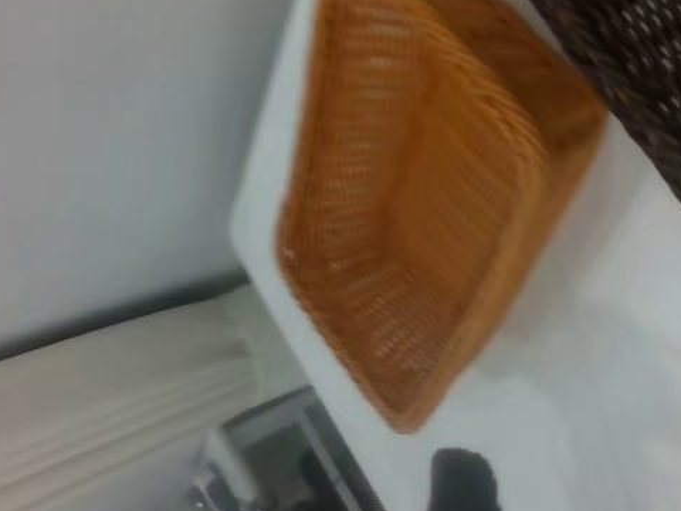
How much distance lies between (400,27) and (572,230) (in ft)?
0.509

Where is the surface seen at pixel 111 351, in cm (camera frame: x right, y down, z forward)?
(-27.0, 11.3, 102.7)

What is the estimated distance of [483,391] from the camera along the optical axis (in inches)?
23.78

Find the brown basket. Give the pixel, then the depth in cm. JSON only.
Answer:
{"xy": [427, 227], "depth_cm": 58.6}

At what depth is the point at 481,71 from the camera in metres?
0.377

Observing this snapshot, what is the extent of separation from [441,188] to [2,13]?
0.303 m

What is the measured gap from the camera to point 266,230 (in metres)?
0.819

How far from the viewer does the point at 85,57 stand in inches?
25.35

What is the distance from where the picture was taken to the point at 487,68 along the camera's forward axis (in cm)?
38.2

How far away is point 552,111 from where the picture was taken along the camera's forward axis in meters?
0.397

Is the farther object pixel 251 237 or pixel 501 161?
pixel 251 237

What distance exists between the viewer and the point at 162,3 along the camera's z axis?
0.643 m

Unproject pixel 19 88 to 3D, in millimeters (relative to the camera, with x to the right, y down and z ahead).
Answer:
(-229, -119, 632)

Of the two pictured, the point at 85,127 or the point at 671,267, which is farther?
the point at 85,127

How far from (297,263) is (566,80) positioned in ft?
0.886

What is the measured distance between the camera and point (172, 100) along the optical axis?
744 mm

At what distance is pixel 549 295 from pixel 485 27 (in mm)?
166

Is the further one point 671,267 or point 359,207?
point 359,207
